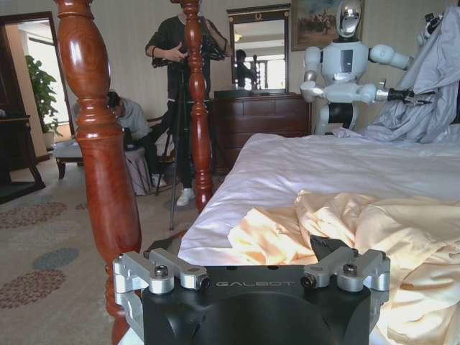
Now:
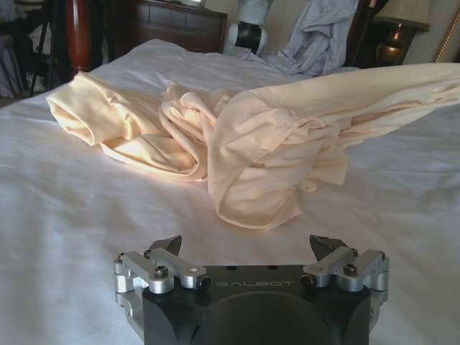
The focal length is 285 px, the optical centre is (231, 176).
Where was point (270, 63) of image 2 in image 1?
[367, 136]
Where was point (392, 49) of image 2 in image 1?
out of view
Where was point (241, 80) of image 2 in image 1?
[352, 167]
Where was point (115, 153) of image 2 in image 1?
hidden
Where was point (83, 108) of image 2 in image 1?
[263, 242]
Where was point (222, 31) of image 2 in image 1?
[309, 111]
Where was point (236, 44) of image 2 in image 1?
[329, 122]
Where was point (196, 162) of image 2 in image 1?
hidden
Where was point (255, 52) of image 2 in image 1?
[348, 126]
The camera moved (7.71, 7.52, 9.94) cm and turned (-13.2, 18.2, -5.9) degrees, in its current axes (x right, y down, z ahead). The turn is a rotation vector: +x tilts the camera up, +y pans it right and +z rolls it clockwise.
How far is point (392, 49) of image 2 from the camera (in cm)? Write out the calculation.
In image 1: out of view, so can't triangulate
Depth ≈ 233.0 cm
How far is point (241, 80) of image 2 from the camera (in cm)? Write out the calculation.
In image 1: (352, 167)
Lens distortion: small
With the camera's turn undone = (352, 167) rotated by (13.2, -18.2, 5.9) degrees = (260, 110)
Shift in y = 110 − 80 = 30 px
Pixels from centre = 110 − 176 = -66 px
Depth = (focal length × move down − pixels from centre × move ahead) ÷ shift = (285 × 7.52 − (-66) × 9.94) ÷ 30 = (2143.2 − (-656.04)) ÷ 30 = 2799.24 ÷ 30 = 93.3 cm
